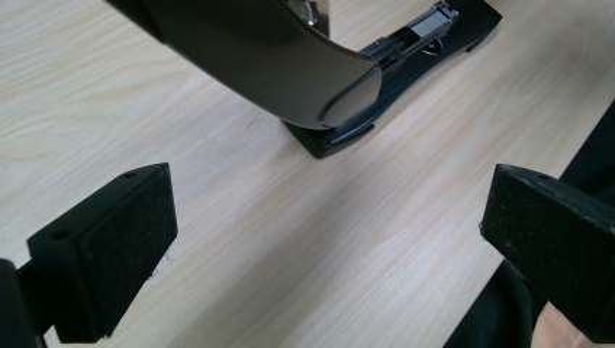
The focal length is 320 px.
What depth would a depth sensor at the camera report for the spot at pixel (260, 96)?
3.7 inches

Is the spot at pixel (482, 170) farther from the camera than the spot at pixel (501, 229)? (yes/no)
Yes

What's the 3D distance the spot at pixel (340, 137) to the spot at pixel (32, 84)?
7.8 inches

